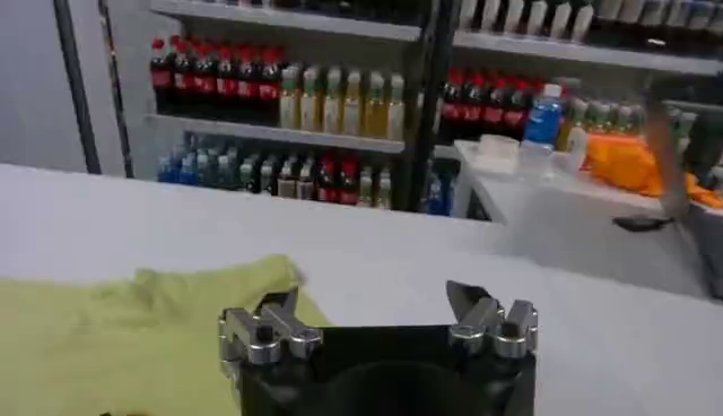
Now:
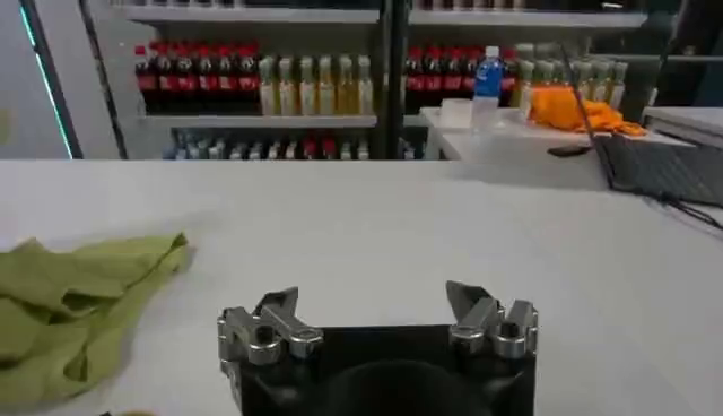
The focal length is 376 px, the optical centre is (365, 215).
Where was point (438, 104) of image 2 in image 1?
[476, 139]
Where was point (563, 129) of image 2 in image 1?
[626, 189]
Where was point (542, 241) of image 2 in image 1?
[635, 391]
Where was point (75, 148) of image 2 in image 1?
[87, 142]
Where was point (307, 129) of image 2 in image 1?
[327, 147]
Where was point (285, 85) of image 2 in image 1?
[308, 97]
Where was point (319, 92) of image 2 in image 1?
[344, 109]
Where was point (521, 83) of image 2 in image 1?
[571, 123]
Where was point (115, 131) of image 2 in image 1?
[120, 129]
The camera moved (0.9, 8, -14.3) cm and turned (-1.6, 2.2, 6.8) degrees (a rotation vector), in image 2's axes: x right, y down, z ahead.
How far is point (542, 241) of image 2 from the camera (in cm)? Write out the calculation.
In image 1: (635, 391)
Lens distortion: small
Without the rotation = (635, 391) rotated by (1.6, -2.2, -6.8) degrees = (628, 343)
Disparity in y = 343 - 241 = 102 px
Pixels from centre = 343 - 215 = 128 px
Depth = (focal length * move down - pixels from centre * move ahead) / disparity = (376 * 8 - 128 * (-14.3)) / 102 = (3008 - (-1830.4)) / 102 = 4838.4 / 102 = 47.4 cm
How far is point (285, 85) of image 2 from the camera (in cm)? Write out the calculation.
In image 1: (308, 97)
Lens distortion: small
Without the rotation = (308, 97) rotated by (1.6, -2.2, -6.8) degrees = (278, 93)
Disparity in y = 93 - 85 = 8 px, too small to triangulate
Depth by eye ≈ 137.6 cm
